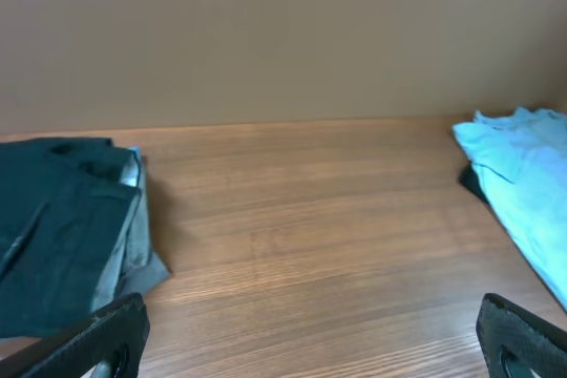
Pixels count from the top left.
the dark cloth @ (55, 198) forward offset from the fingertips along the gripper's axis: 28.4 centimetres.
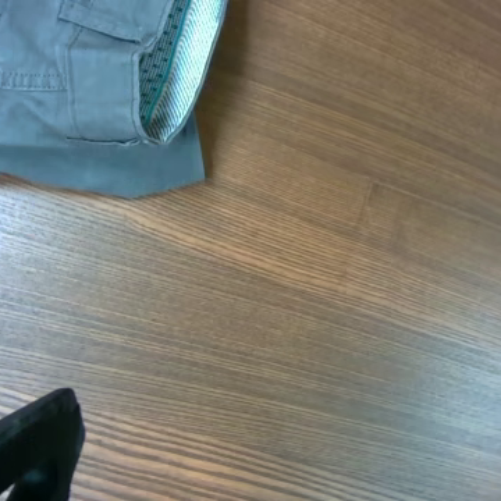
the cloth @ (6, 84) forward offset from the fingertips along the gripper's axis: 17.5 centimetres.
